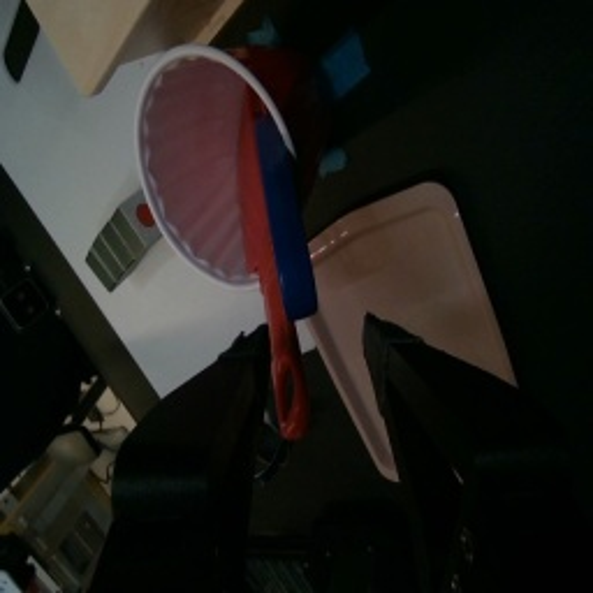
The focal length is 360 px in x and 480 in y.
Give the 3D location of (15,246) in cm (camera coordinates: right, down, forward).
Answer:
(-37.0, -4.9, 46.7)

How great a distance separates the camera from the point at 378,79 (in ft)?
0.77

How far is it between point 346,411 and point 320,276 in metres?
0.12

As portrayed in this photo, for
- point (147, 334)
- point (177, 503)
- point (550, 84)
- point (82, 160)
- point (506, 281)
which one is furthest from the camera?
point (147, 334)

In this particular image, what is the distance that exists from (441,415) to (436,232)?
20.1 centimetres

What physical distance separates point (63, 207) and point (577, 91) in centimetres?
46.1

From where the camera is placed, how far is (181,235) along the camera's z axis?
0.715 ft

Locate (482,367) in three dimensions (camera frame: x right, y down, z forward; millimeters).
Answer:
(150, 43, 294)

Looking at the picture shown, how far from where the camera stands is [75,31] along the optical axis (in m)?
0.17

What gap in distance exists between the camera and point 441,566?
0.10m

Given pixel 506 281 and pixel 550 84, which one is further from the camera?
pixel 506 281

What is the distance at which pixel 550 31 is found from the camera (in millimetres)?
195

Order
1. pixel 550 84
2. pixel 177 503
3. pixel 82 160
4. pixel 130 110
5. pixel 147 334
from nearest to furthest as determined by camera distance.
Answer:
pixel 177 503, pixel 550 84, pixel 130 110, pixel 82 160, pixel 147 334

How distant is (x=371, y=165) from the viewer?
0.26 meters

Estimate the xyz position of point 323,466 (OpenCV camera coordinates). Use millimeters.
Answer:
(28, 148, 423)

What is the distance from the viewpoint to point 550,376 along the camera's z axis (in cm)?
27.7

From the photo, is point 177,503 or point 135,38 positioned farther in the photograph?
point 135,38

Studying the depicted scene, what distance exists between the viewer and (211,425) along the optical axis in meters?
0.08

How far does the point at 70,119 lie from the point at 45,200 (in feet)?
0.35

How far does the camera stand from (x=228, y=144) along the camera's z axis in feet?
0.82

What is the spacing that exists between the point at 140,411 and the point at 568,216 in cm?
52.9

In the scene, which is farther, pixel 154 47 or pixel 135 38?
pixel 154 47

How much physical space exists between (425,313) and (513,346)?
0.222ft
